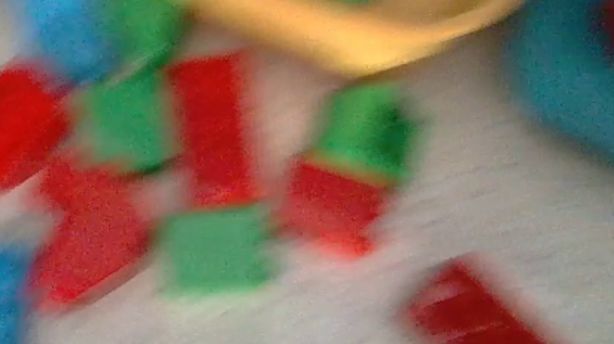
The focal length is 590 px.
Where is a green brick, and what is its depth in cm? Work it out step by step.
Location: (216, 253)
Edge pixels: (165, 255), (266, 246)
Size in the image = sqrt((266 - 165)**2 + (255 - 246)**2) = 101 px
Physical size ~ 3.9 cm
Distance = focal length * physical size / size in the image = 590 * 3.9 / 101 = 22.8 cm
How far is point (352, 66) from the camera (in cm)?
23.7
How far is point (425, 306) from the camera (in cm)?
21.3
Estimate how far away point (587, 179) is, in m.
0.245
